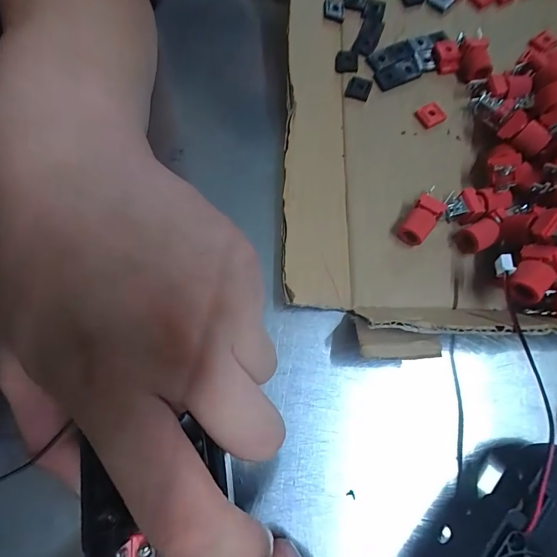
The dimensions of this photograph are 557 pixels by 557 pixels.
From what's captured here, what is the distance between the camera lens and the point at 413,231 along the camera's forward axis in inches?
6.78

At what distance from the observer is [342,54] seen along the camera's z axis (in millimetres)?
217

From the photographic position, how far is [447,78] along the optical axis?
0.713 ft

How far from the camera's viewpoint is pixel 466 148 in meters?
0.20

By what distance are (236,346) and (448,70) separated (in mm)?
217

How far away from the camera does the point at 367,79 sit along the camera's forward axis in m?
0.21

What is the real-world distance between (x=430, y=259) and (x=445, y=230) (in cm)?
1.9

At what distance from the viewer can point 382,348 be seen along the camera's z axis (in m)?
0.15

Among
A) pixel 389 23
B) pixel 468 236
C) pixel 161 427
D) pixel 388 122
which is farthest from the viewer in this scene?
pixel 389 23

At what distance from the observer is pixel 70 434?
0.12m

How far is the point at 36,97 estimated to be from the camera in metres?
0.13

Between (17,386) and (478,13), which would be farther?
(478,13)

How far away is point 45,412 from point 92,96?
0.11 meters

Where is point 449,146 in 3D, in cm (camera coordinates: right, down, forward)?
(9.9, -7.7, 20.4)

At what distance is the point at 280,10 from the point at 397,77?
0.12 meters

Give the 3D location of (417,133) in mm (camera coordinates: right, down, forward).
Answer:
(82, -86, 207)

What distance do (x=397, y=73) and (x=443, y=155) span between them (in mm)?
59

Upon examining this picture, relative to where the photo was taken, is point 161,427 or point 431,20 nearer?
point 161,427

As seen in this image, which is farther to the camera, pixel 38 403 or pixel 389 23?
pixel 389 23

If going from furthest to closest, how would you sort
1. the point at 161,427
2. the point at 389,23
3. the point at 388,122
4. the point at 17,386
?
1. the point at 389,23
2. the point at 388,122
3. the point at 17,386
4. the point at 161,427

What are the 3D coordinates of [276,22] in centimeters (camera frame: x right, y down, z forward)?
(-0.2, -19.7, 27.1)

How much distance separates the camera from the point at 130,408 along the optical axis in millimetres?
99
